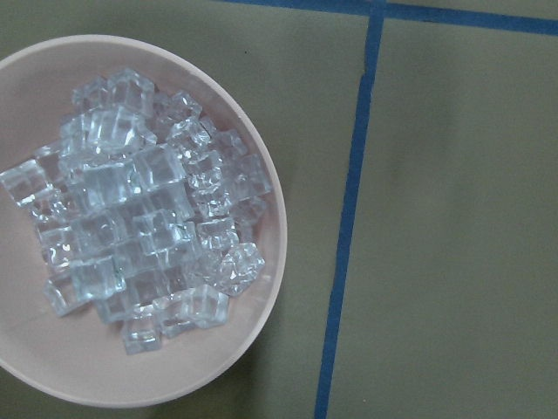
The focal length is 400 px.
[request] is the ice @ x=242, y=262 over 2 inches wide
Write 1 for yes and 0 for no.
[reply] 0
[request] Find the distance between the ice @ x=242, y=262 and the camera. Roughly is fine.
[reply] 26 centimeters
